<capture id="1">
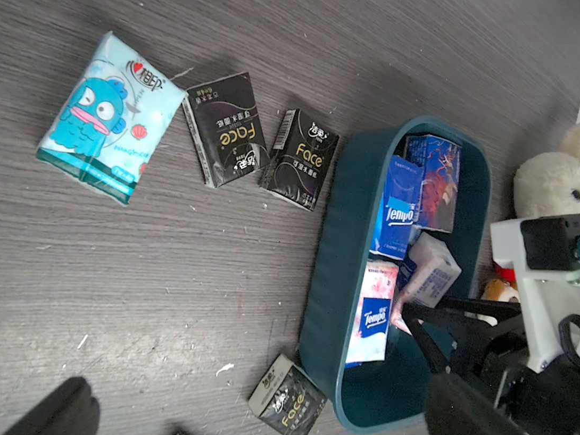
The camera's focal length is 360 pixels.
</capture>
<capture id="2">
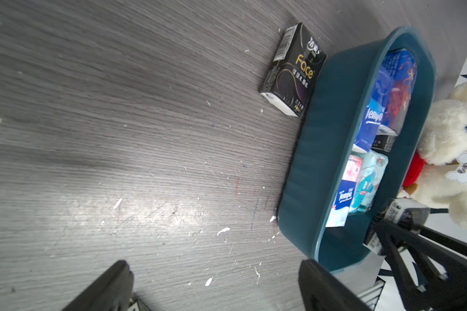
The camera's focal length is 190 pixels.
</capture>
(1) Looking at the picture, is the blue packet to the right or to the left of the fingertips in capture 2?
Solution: right
